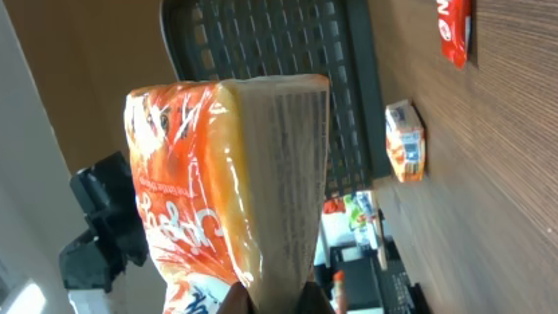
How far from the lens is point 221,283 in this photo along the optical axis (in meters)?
0.12

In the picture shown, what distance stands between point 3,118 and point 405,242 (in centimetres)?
233.3

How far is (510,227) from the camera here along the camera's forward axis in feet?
0.88

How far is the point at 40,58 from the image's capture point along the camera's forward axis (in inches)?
38.24

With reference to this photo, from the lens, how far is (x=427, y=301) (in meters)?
0.65

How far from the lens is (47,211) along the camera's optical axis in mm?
2551

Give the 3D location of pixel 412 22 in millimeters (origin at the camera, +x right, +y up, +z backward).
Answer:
(120, 121, -386)

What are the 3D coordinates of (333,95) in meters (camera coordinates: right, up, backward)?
(0.081, 0.092, -0.651)

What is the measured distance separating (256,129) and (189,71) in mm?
540

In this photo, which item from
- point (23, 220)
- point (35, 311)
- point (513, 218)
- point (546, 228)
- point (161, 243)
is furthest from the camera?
point (23, 220)

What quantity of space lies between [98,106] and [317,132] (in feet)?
3.34

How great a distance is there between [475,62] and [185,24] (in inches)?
16.53

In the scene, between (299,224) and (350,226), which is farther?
(350,226)

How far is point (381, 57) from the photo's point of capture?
0.57m

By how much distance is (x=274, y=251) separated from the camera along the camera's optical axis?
82 mm

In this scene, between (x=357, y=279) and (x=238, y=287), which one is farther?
(x=357, y=279)

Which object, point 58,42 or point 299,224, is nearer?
point 299,224

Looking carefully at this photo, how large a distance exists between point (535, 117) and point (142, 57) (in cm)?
89.2

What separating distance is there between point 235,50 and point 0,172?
2351mm

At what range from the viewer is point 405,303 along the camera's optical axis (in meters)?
0.70

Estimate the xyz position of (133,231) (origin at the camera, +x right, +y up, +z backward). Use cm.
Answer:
(-17.7, -9.0, -53.1)

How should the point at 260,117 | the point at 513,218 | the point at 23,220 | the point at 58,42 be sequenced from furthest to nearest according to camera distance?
1. the point at 23,220
2. the point at 58,42
3. the point at 513,218
4. the point at 260,117

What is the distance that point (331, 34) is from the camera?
0.61 m
